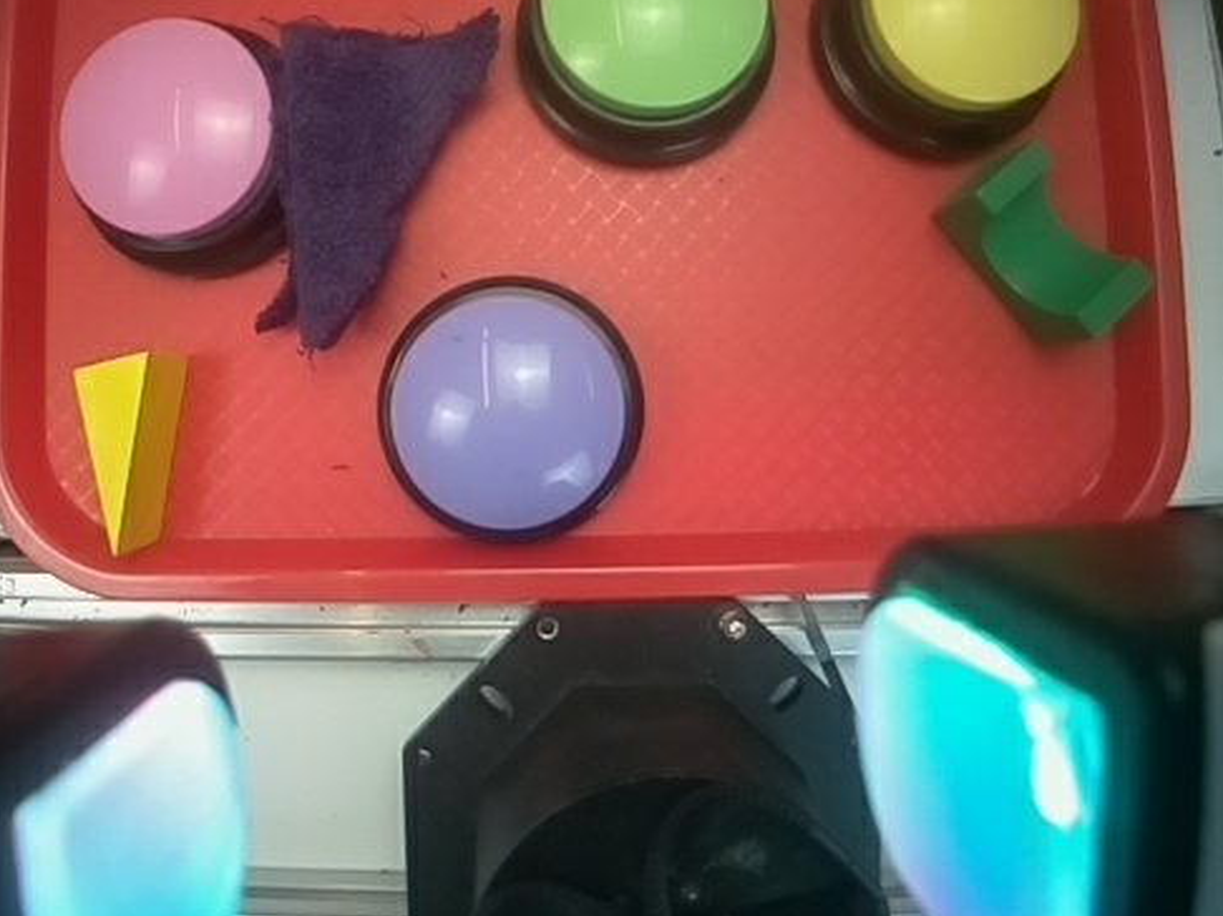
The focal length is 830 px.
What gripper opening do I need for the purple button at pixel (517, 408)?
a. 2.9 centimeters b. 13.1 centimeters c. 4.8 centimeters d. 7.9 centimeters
d.
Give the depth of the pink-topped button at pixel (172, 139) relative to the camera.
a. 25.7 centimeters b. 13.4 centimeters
a.
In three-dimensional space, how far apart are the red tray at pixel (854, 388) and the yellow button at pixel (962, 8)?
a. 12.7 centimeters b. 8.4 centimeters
a.
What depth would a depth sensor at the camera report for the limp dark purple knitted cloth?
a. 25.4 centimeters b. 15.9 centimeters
a.
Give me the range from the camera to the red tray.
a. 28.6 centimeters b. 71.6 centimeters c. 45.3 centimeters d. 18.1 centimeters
a.
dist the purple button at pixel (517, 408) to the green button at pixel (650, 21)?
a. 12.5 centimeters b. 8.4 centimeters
a.
